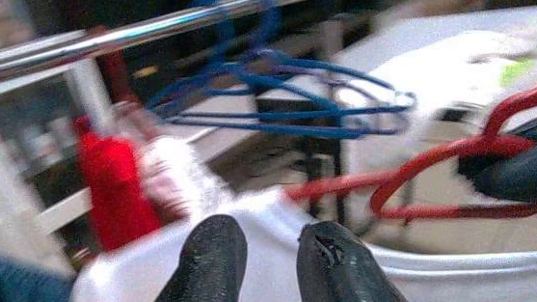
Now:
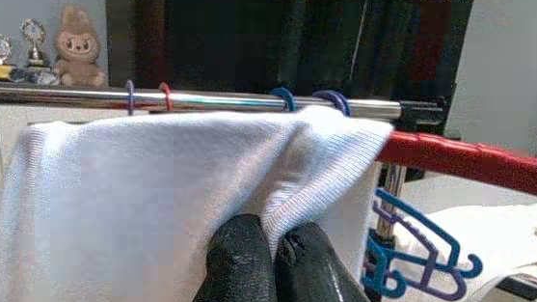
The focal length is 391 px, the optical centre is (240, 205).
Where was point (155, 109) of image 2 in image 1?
[101, 53]
